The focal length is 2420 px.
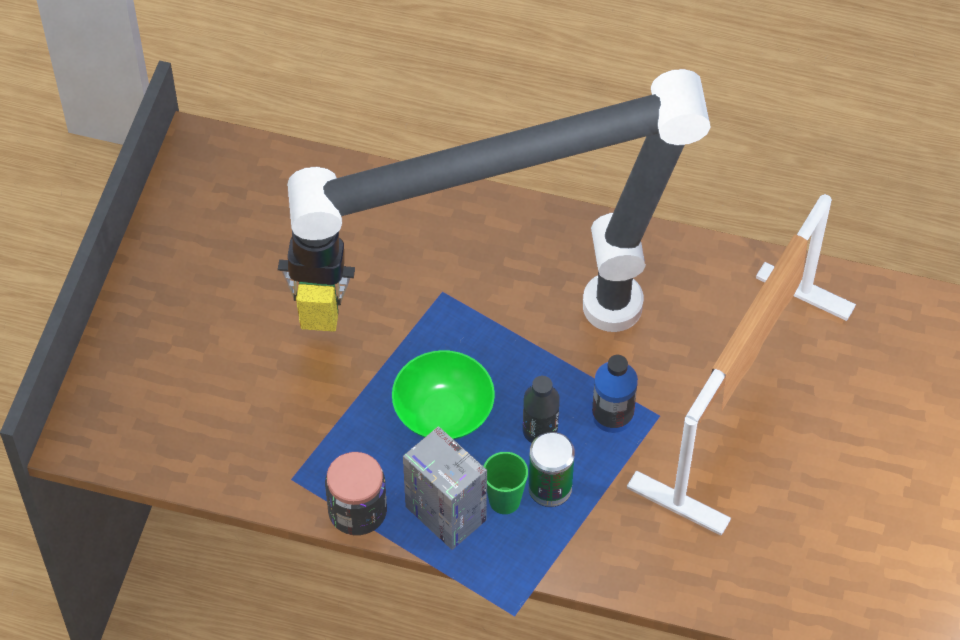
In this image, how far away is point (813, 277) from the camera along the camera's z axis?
3797 millimetres

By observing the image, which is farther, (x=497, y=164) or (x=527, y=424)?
(x=527, y=424)

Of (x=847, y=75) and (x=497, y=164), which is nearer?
(x=497, y=164)

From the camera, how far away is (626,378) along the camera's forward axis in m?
3.614

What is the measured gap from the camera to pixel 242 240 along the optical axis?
3.899m

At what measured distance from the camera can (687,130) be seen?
3381mm

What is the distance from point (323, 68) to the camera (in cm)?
500.7

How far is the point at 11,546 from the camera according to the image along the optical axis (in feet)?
14.521

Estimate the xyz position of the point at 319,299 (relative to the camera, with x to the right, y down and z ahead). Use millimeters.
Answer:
(-244, -31, 3685)

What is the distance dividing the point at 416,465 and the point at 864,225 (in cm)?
160.9

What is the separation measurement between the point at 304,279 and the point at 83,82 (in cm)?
131.1

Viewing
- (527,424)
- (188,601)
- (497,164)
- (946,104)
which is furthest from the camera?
(946,104)

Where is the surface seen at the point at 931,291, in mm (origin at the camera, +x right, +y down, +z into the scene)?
(718, -45, 3850)

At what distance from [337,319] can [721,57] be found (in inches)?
61.16

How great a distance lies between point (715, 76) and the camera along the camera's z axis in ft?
16.399

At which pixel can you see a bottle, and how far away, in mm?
(614, 395), 3620 mm

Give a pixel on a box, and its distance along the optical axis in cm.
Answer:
(445, 487), 348.1 cm

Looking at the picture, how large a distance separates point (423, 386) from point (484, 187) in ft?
1.293

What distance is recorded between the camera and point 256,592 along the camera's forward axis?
437.8 centimetres
